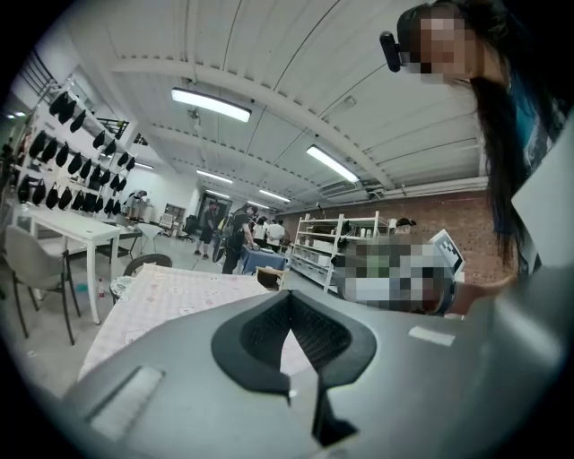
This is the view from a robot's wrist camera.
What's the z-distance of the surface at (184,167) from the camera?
approx. 3.86 metres

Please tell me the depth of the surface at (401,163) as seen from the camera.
approx. 1.92 metres

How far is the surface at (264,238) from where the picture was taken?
approx. 4.19 metres

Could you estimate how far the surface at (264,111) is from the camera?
approx. 1.67 metres

